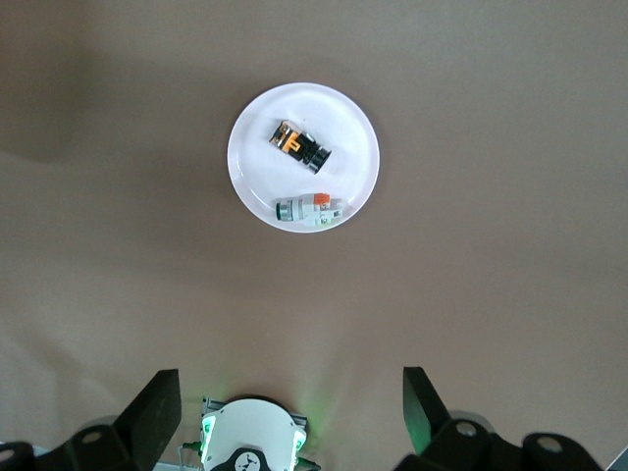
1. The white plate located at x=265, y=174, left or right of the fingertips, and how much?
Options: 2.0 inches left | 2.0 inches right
2.0 inches left
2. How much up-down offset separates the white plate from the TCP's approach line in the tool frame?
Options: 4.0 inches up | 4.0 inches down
4.0 inches up
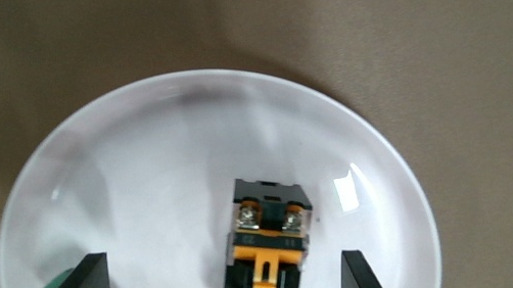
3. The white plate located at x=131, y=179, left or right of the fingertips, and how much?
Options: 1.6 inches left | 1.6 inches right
1.6 inches left
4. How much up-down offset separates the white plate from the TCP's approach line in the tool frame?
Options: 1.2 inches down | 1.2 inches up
1.2 inches up
